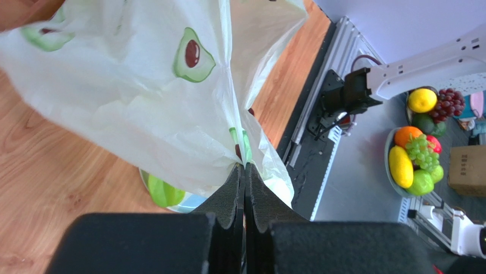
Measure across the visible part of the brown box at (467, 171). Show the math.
Real size ≈ 54.6 cm
Opposite edges: (467, 146), (467, 195)
Apparent size = 195 − 146 = 49 px
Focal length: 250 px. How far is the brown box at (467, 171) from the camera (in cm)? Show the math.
Depth = focal length × real size ÷ apparent size = 250 × 54.6 ÷ 49 = 278.6 cm
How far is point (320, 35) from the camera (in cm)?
67.8
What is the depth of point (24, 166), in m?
0.32
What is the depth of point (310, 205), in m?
0.57
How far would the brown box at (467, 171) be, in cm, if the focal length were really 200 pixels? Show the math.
Depth = focal length × real size ÷ apparent size = 200 × 54.6 ÷ 49 = 222.9 cm
